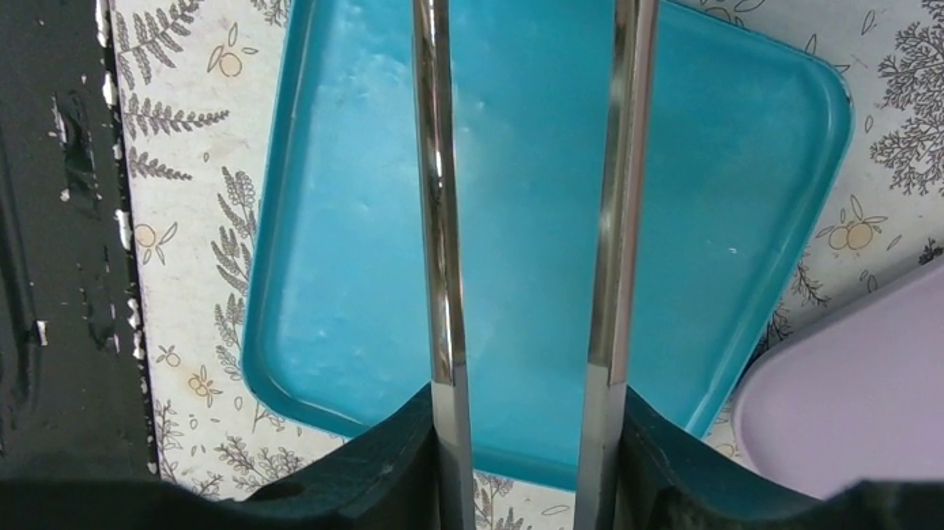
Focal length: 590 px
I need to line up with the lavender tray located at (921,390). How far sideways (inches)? right 6.4 inches
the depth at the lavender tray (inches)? 9.5 inches
